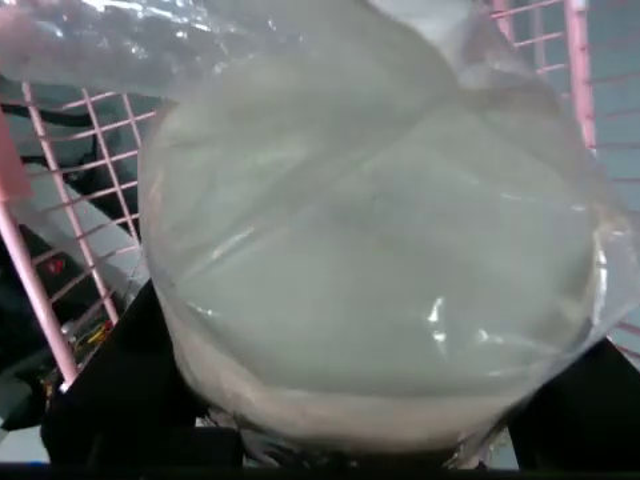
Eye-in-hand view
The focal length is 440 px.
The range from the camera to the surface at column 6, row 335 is 71 cm.
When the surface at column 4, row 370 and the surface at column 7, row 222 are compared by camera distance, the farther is the surface at column 4, row 370.
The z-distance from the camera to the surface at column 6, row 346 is 71 cm.
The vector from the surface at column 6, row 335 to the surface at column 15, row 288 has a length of 8 cm.
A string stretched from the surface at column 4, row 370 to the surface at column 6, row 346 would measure 4 cm.
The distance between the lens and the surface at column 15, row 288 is 72 cm.
